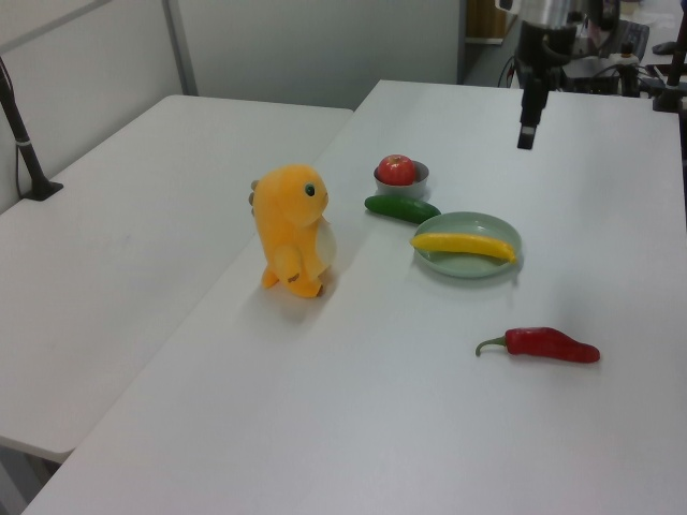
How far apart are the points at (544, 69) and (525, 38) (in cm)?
5.0
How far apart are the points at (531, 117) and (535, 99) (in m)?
0.026
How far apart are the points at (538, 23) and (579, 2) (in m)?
0.055
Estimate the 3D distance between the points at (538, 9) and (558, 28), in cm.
4.1
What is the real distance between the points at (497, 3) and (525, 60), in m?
0.103
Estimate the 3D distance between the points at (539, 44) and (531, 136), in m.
0.126
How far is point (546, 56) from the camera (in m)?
0.891
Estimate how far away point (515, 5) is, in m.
0.902
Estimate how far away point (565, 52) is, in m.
0.893
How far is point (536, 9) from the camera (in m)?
0.864
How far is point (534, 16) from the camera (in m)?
0.870
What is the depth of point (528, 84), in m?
0.886
